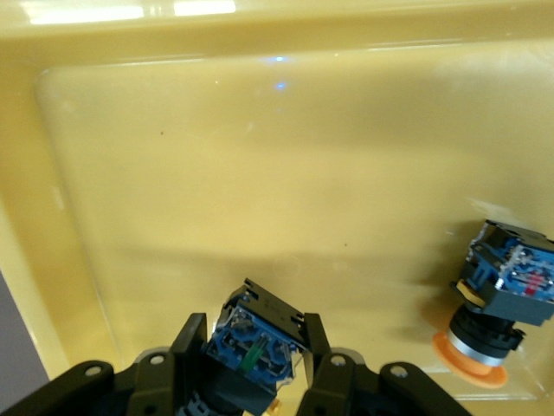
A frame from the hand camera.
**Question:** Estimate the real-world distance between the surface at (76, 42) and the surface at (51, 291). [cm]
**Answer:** 12.0

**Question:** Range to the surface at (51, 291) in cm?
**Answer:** 17.0

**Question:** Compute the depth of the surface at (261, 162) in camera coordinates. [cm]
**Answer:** 16.2

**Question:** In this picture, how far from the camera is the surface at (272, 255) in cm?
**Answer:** 18.2

